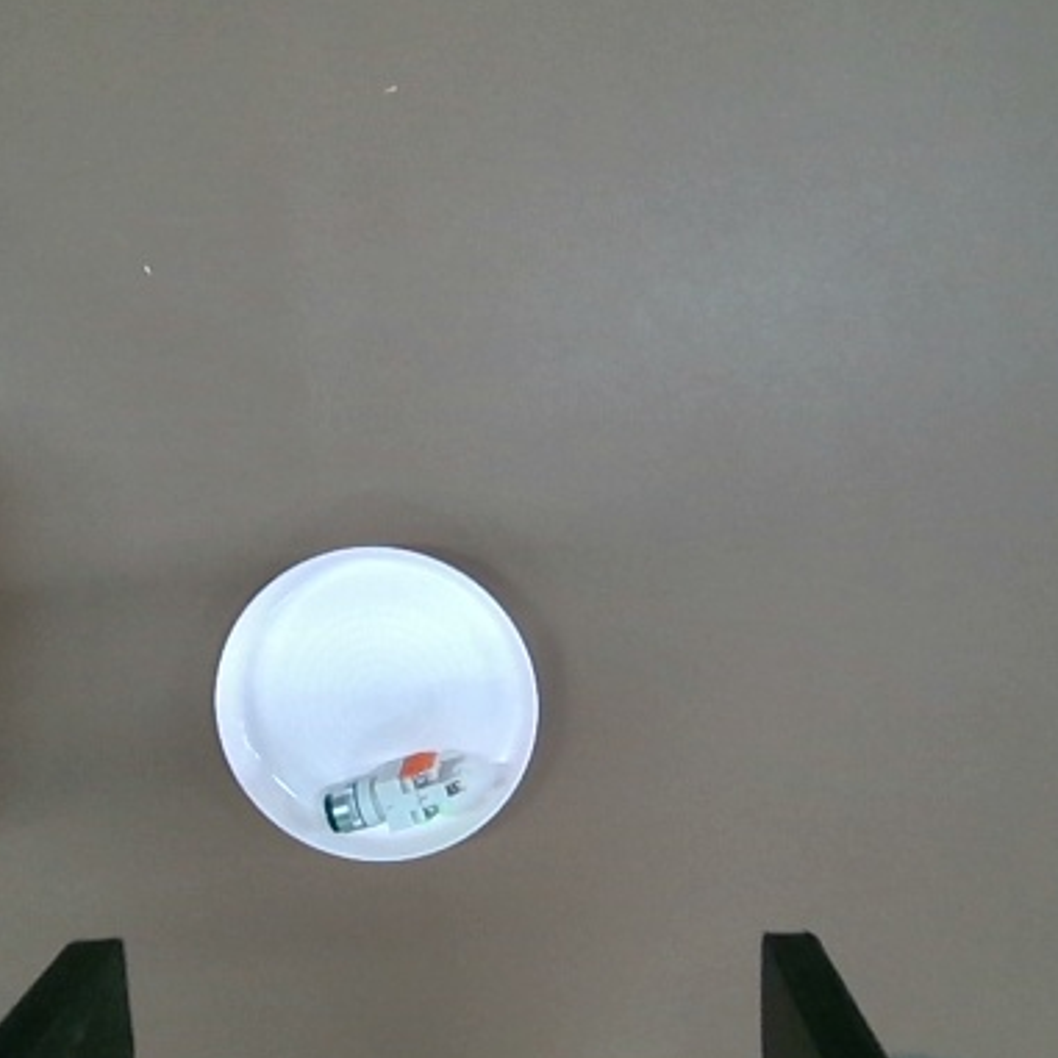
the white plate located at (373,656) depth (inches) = 24.5
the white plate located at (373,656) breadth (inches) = 7.2
